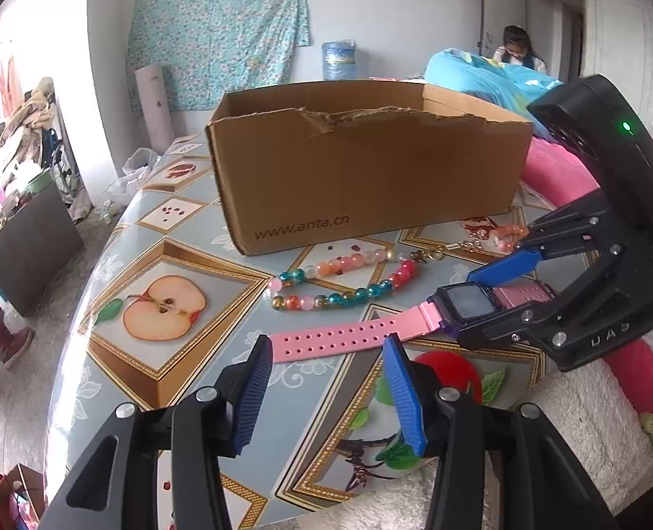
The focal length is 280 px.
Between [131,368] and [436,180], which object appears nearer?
[131,368]

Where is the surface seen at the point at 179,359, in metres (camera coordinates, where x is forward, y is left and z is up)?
(0.150, 0.090, -0.057)

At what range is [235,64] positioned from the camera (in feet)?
5.29

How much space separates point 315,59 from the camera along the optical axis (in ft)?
5.69

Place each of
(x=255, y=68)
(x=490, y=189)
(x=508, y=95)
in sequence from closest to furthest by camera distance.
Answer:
1. (x=490, y=189)
2. (x=508, y=95)
3. (x=255, y=68)

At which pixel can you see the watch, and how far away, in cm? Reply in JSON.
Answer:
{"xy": [465, 301], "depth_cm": 15.1}

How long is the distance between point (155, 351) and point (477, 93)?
0.66 metres

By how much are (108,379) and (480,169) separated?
1.070 ft

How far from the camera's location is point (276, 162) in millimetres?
168

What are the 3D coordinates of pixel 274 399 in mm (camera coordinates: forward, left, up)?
(134, 27, -70)

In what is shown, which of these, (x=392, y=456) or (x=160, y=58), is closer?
(x=392, y=456)

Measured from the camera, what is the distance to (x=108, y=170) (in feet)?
4.25

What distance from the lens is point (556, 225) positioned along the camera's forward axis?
0.446ft

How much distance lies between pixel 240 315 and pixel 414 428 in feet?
0.45

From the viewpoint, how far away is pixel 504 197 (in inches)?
9.43

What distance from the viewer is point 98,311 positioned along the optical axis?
0.17 metres

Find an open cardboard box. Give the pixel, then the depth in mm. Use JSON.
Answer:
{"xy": [364, 172], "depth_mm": 189}

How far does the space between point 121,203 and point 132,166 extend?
28.8cm

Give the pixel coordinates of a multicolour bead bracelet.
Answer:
(336, 283)

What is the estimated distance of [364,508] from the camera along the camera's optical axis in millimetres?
90
